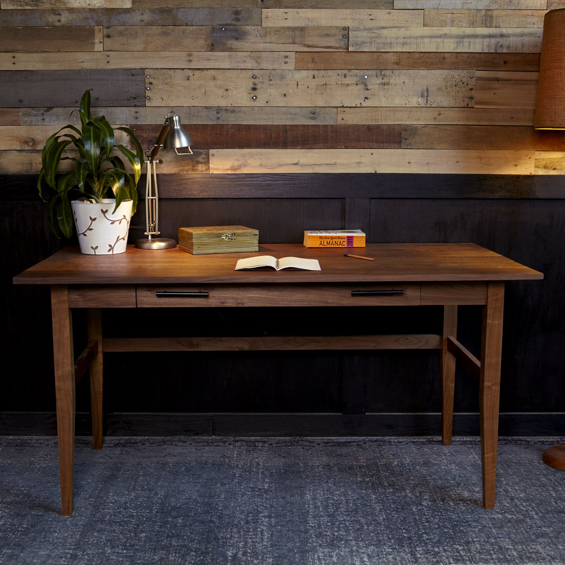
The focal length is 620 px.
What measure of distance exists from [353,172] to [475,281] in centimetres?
83

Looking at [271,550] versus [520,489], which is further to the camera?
[520,489]

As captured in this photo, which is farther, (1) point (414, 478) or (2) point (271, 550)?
(1) point (414, 478)

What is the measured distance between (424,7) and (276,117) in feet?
2.49

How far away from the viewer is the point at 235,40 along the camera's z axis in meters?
2.55

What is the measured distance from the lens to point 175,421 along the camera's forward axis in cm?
278

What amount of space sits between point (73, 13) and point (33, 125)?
480mm

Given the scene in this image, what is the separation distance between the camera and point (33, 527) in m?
2.08

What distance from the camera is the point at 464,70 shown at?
2.60 metres

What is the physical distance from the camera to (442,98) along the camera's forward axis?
261 centimetres

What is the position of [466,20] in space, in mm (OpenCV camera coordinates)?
(767, -1089, 2566)

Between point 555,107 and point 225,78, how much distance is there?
131 centimetres

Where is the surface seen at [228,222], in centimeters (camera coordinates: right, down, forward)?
(-23, -26, 268)

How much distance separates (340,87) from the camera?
2.60m

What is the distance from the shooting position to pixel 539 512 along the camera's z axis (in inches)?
85.7

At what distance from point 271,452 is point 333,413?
0.36 metres

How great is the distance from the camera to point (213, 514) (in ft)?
7.06

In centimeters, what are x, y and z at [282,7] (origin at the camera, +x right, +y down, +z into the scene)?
(0, -113, 254)

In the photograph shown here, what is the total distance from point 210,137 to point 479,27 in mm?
1211

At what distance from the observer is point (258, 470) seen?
246 cm
